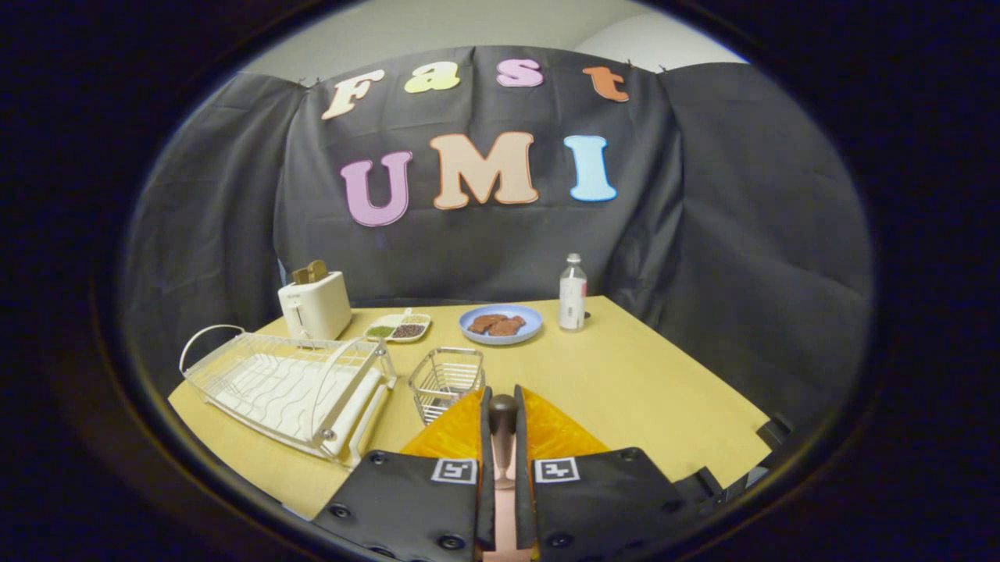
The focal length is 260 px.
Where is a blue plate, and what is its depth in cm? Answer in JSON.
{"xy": [498, 309], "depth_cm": 72.5}
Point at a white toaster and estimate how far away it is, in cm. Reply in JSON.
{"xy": [314, 301], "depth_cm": 48.4}
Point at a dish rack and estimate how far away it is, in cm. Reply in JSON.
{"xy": [300, 387], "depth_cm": 32.3}
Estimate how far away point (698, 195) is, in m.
0.701
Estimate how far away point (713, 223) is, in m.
0.663
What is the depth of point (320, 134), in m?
0.668
